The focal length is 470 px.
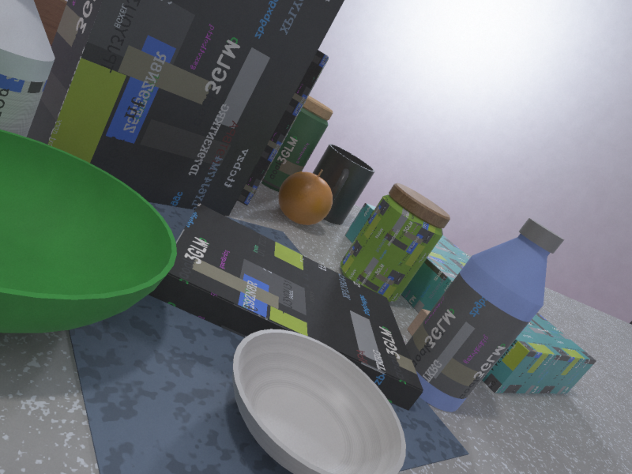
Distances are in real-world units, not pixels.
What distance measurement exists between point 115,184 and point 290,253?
0.18 metres

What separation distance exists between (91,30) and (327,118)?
15.18 inches

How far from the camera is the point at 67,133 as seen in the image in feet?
1.15

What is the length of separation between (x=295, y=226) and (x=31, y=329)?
0.41 meters

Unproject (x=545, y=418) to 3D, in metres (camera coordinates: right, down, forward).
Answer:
(0.236, 0.186, 0.486)

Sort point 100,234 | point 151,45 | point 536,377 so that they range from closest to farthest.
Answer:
point 100,234, point 151,45, point 536,377

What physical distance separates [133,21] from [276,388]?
268 mm

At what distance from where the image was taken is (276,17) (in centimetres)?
40.2

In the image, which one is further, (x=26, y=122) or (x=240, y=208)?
(x=240, y=208)

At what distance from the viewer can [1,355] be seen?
213 millimetres

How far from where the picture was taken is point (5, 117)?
0.29 metres

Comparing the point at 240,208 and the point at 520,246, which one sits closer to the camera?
the point at 520,246

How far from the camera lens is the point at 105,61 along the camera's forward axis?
33.6 centimetres

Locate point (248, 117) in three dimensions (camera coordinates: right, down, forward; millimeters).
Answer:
(-63, -112, 444)

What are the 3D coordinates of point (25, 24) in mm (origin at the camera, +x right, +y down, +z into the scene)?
(-169, -124, 276)

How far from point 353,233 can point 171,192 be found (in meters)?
0.30

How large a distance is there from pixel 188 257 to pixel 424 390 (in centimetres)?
21.3

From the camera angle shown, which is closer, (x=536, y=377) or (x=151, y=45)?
(x=151, y=45)

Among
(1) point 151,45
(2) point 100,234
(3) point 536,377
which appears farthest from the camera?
(3) point 536,377

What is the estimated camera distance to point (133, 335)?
26.9 cm

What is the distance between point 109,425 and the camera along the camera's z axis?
8.28 inches

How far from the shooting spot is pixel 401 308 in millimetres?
543

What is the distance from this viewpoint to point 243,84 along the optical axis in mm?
420
